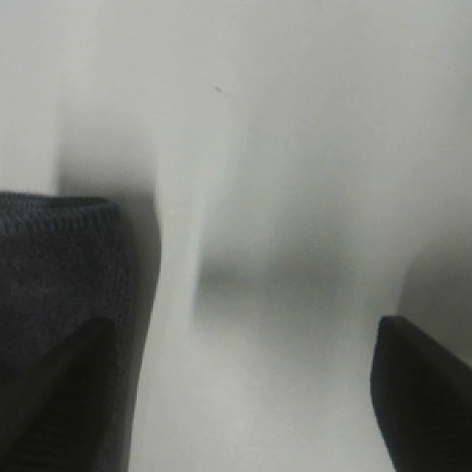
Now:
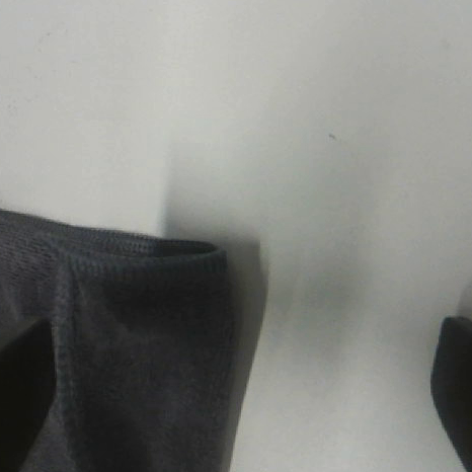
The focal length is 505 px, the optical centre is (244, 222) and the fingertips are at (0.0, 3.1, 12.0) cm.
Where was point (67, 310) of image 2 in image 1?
out of view
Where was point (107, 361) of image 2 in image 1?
[1, 317]
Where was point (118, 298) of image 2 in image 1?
[2, 252]
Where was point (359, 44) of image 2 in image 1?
out of view
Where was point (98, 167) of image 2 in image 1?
out of view
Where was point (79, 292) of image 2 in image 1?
out of view
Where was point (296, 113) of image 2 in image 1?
[183, 67]
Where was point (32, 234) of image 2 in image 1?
out of view
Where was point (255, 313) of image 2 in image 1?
[152, 261]
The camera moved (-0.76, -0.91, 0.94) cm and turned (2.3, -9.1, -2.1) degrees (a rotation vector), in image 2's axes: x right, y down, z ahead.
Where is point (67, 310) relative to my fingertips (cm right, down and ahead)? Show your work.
Match in image 1: out of view, so can't triangulate
Depth by eye ~ 15.2 cm
Right of the camera = (x - centre x) * depth / focal length = (67 - 244) * 15.2 / 505 = -5.3 cm
Down from the camera = (y - centre y) * depth / focal length = (310 - 222) * 15.2 / 505 = 2.6 cm
From the fingertips = (right, down, depth) - fingertips = (-5.3, 2.6, 15.2) - (0.0, 3.1, 12.0) = (-5.3, -0.5, 3.2) cm
Would the fingertips close on that exact spot? no
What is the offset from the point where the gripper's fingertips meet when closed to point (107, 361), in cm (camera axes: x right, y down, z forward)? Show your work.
Match in image 1: (1, 317)
Lens distortion: small
With the camera's turn undone = (1, 317) rotated by (-2.3, 9.1, 2.1) degrees = (89, 325)
Disparity in y = 325 - 361 = -36 px
Pixels from centre = 325 - 222 = 103 px
Depth = (focal length * move down - pixels from centre * move ahead) / disparity = (505 * (-0.91) - 103 * 0.94) / (-36) = (-459.55 - 96.82) / (-36) = -556.37 / (-36) = 15.5 cm
Right of the camera = (x - centre x) * depth / focal length = (107 - 244) * 15.5 / 505 = -4.2 cm
Down from the camera = (y - centre y) * depth / focal length = (361 - 222) * 15.5 / 505 = 4.3 cm
From the fingertips = (right, down, depth) - fingertips = (-4.2, 4.3, 15.5) - (0.0, 3.1, 12.0) = (-4.2, 1.2, 3.5) cm
Would the fingertips close on that exact spot? no
